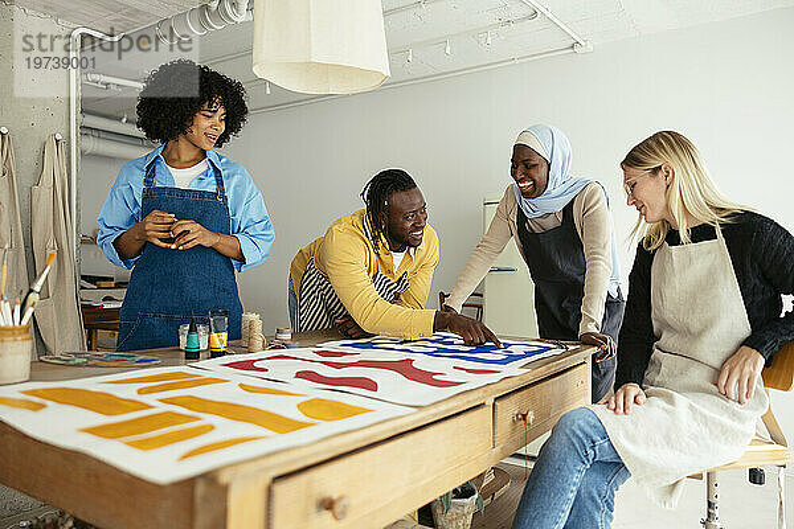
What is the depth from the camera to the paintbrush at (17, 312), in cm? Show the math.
Edge pixels: (17, 299), (16, 325)
Actual span across the line of sight ≈ 5.4 cm
Span in pixels = sqrt((17 - 16)^2 + (325 - 299)^2) = 26 px
Focal length ≈ 620 px
Depth = focal length * actual span / span in pixels = 620 * 5.4 / 26 = 128.8 cm
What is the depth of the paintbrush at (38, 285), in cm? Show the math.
Edge pixels: (52, 250), (23, 321)
Actual span across the line of sight ≈ 16.0 cm
Span in pixels = sqrt((52 - 23)^2 + (321 - 250)^2) = 77 px
Depth = focal length * actual span / span in pixels = 620 * 16.0 / 77 = 128.8 cm
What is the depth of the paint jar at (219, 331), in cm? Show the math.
Edge pixels: (218, 310), (218, 356)
Actual span across the line of sight ≈ 12.9 cm
Span in pixels = 356 - 310 = 46 px
Depth = focal length * actual span / span in pixels = 620 * 12.9 / 46 = 173.9 cm
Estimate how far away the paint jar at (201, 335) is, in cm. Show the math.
Edge pixels: (178, 337), (208, 337)
Actual span across the line of sight ≈ 8.8 cm
Span in pixels = 208 - 178 = 30 px
Depth = focal length * actual span / span in pixels = 620 * 8.8 / 30 = 181.9 cm
